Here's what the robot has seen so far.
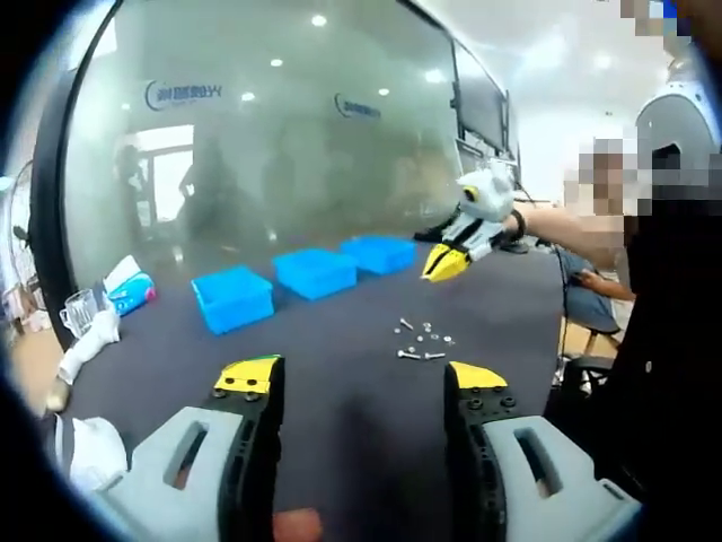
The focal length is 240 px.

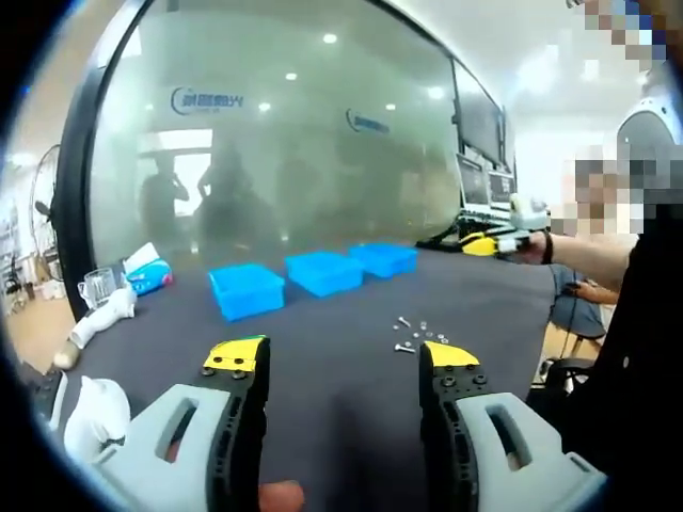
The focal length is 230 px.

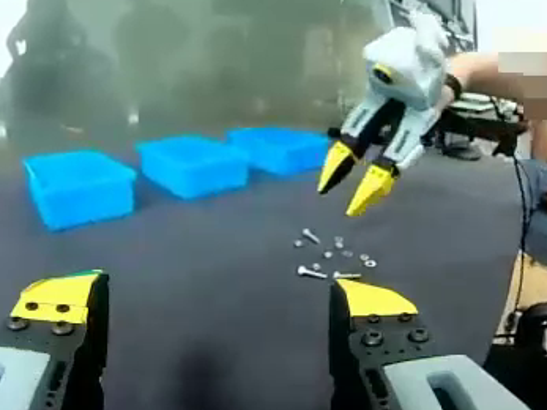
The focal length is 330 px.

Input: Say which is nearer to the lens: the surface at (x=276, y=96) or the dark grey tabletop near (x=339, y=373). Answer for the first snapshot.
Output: The dark grey tabletop near (x=339, y=373)
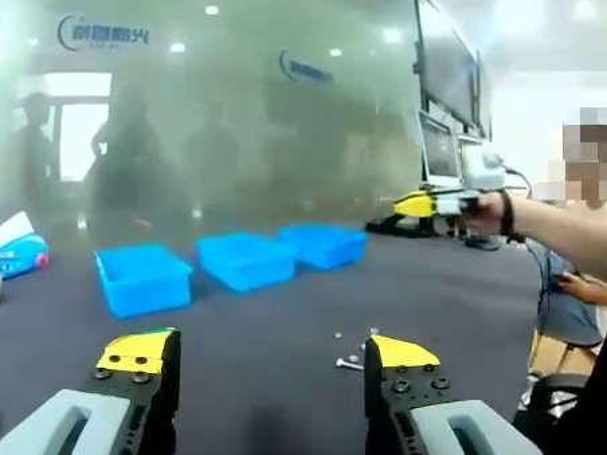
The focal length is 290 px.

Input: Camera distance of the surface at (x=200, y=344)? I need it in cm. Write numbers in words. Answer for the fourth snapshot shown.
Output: Twenty-six centimetres
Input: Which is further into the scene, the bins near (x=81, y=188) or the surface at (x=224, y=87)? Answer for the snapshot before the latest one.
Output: The surface at (x=224, y=87)
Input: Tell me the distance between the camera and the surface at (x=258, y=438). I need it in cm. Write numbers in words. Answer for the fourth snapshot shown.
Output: Fifteen centimetres
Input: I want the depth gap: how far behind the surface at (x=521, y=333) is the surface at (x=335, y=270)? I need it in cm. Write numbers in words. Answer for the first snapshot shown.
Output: Seventeen centimetres
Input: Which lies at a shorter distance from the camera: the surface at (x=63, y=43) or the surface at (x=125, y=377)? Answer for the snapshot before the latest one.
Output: The surface at (x=125, y=377)
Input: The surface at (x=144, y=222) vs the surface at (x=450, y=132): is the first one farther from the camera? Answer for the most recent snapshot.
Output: No
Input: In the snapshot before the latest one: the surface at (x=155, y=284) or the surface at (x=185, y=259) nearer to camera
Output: The surface at (x=155, y=284)
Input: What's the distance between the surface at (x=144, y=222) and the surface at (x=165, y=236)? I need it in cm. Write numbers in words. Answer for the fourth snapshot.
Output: Seven centimetres
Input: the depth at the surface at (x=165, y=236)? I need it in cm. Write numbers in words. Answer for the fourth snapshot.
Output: Sixty-four centimetres
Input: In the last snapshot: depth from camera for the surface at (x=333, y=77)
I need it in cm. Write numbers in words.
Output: Ninety-two centimetres
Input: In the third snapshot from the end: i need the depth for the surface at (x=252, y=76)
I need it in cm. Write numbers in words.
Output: Fifty-four centimetres
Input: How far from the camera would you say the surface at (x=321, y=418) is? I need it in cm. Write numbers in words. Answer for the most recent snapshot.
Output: Eighteen centimetres
